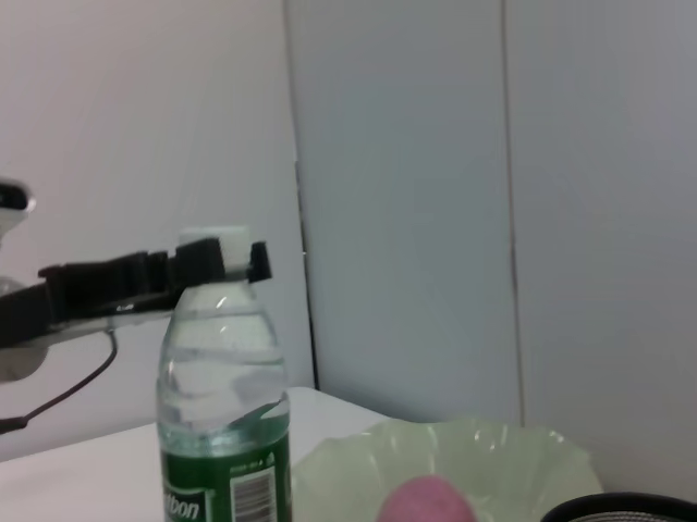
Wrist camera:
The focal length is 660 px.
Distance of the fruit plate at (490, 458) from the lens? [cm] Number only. 53.4
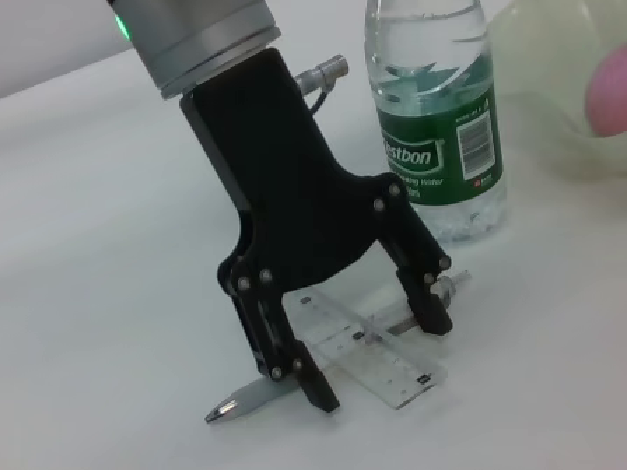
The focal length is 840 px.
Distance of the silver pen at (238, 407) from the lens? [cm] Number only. 38.8
